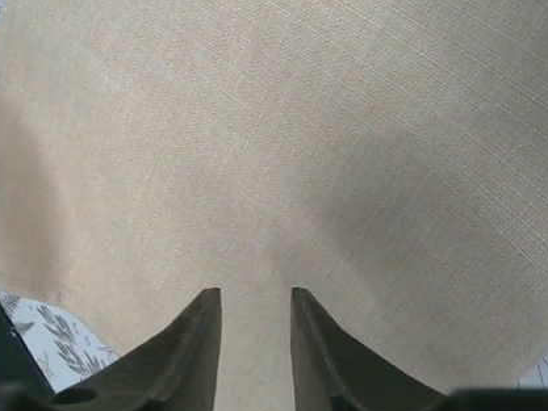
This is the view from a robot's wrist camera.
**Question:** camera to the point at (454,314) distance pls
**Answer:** 0.169 m

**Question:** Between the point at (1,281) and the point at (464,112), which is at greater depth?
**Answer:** the point at (1,281)

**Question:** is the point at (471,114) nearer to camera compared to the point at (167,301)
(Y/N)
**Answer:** Y

